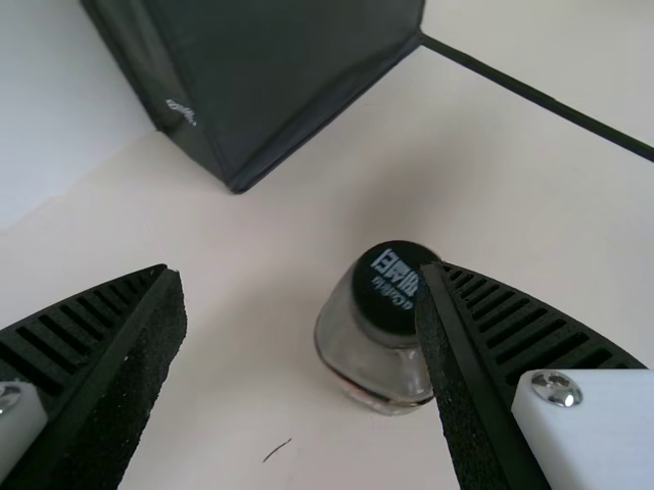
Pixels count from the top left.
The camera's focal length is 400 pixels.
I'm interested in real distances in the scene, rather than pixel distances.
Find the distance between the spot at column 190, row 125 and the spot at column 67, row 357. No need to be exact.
292 millimeters.
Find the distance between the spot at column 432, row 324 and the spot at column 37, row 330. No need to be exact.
92 millimeters.
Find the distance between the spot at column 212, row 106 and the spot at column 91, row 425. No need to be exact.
275 millimeters.
